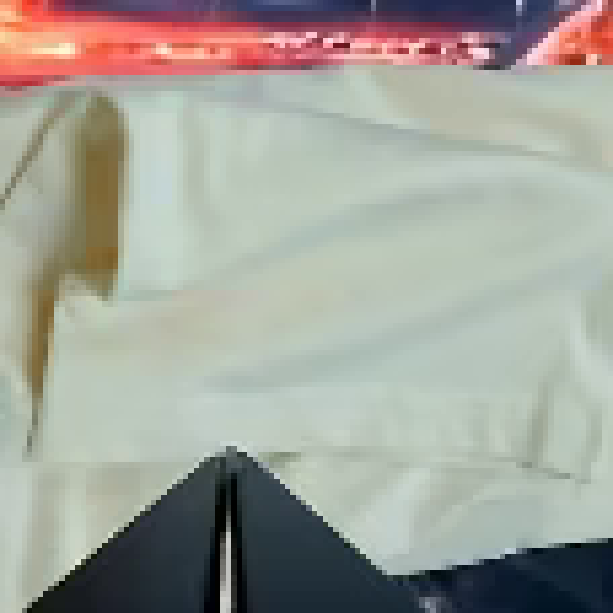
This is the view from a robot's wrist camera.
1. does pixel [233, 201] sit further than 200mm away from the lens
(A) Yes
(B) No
A
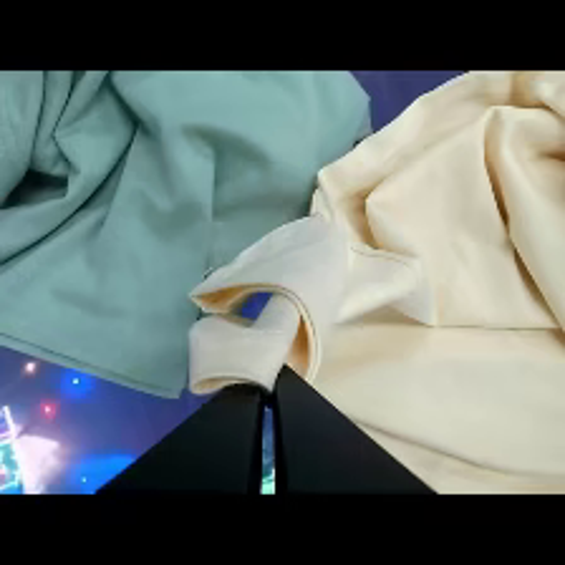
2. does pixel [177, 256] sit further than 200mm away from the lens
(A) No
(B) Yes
B
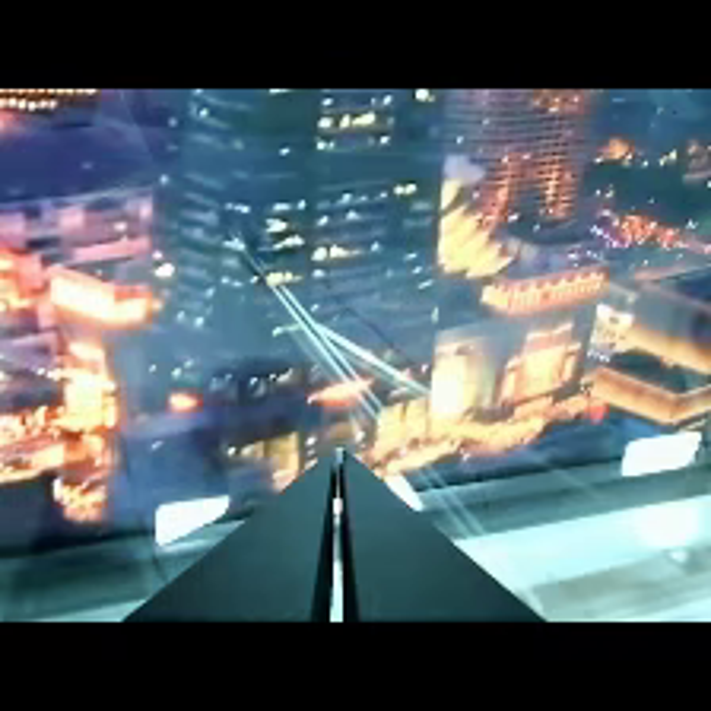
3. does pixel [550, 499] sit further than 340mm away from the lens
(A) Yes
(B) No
A
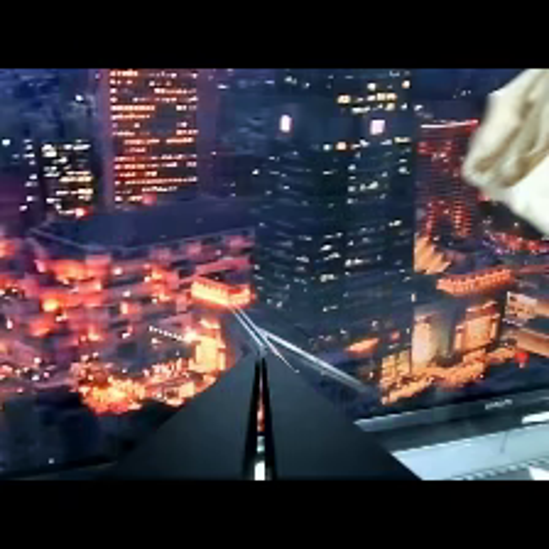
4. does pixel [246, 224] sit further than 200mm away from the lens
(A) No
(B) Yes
B
